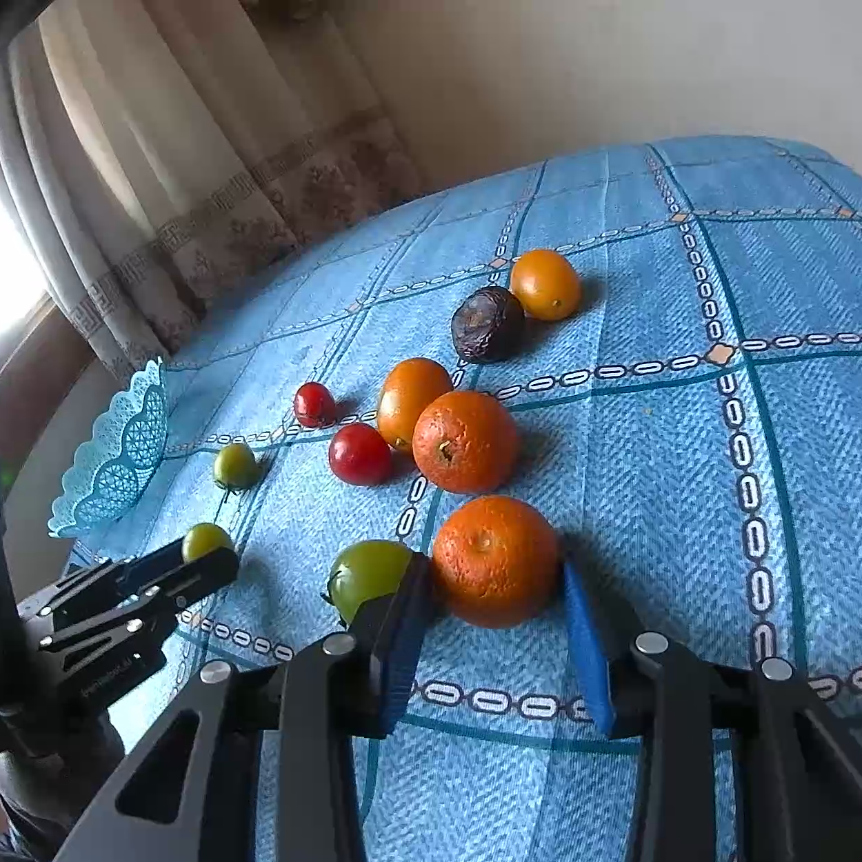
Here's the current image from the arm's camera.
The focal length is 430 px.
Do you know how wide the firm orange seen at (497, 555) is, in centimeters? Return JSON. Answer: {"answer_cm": 3.4}
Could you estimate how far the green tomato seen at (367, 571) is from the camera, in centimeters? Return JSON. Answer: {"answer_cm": 12.4}
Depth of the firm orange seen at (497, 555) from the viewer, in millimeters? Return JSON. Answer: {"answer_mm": 110}
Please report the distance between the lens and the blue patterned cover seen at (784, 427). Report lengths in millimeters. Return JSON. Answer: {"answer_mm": 122}
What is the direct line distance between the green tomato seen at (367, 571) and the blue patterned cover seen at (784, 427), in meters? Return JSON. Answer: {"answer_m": 0.146}
